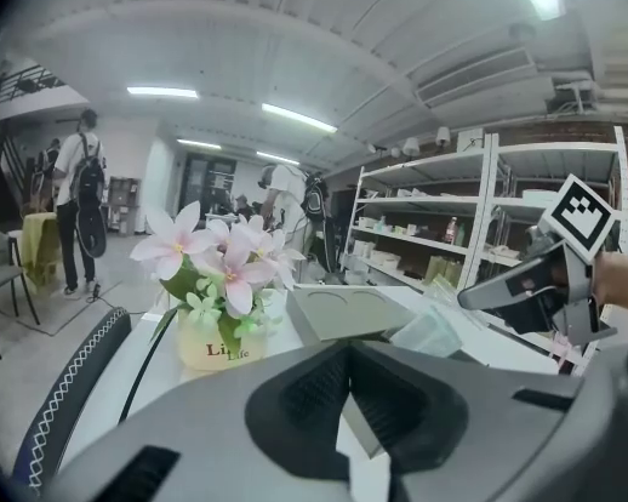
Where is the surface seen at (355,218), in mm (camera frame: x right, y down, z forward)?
(705, -554, 3039)

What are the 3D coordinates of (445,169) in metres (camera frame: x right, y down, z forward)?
(1.385, -0.905, 1.569)

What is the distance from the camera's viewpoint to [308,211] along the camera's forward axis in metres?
1.425

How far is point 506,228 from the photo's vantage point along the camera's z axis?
1176 mm

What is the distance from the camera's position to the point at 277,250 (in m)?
0.218

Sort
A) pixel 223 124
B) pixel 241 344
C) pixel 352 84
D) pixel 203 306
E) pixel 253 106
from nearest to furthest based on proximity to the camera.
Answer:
pixel 203 306
pixel 241 344
pixel 352 84
pixel 253 106
pixel 223 124

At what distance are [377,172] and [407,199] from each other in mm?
806

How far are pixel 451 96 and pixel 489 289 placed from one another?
2.380 metres

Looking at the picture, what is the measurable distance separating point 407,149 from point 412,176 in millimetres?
385

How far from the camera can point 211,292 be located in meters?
0.145

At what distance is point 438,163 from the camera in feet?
4.854

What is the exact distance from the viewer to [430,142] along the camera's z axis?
2.229 metres

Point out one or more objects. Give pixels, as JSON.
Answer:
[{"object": "package", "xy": [432, 330]}]

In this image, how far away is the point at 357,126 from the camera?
9.803ft

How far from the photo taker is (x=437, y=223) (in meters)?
2.003

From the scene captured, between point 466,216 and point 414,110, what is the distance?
5.794 ft

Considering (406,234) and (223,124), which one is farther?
(223,124)

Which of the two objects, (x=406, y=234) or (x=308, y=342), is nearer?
(x=308, y=342)
